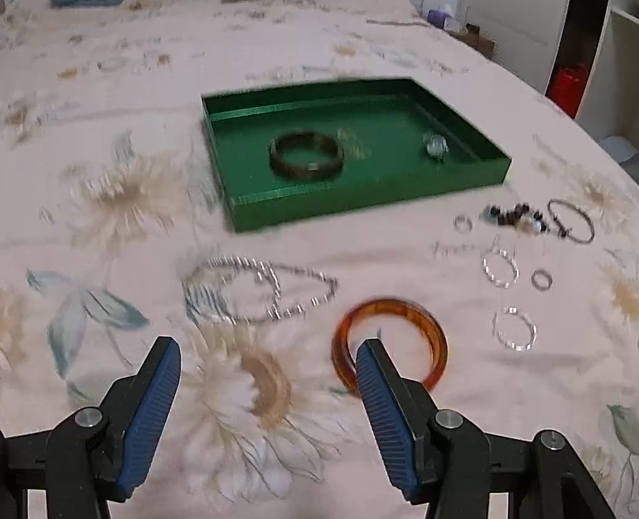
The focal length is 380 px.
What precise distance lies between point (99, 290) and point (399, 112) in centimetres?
41.9

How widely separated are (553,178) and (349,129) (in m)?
0.272

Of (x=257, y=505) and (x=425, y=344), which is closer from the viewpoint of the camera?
(x=257, y=505)

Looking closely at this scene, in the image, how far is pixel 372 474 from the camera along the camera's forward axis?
17.9 centimetres

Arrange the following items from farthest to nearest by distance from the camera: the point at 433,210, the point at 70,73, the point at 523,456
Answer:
the point at 70,73 → the point at 433,210 → the point at 523,456

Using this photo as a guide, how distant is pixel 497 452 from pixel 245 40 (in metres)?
0.831

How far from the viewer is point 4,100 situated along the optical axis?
1.595ft

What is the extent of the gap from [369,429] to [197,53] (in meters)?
0.694

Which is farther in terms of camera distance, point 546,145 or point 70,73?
point 70,73

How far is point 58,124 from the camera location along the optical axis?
40.6 cm

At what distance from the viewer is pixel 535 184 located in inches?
15.35

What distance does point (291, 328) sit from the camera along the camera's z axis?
23.9 cm

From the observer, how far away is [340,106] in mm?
466

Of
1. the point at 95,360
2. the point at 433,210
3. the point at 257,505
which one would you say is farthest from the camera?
the point at 433,210

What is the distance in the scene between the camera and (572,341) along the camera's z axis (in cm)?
24.9

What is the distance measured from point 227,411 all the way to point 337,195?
7.46 inches

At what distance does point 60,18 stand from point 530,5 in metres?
1.902

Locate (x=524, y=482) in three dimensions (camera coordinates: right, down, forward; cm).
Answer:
(4.9, 5.1, 6.6)

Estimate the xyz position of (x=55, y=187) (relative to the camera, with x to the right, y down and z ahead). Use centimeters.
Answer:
(-26.9, -7.4, 31.0)

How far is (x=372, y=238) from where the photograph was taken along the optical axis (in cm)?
30.1

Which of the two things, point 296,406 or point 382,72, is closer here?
point 296,406

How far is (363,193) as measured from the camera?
0.314 m

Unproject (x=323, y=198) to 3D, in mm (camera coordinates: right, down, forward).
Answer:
(4, -50, 303)
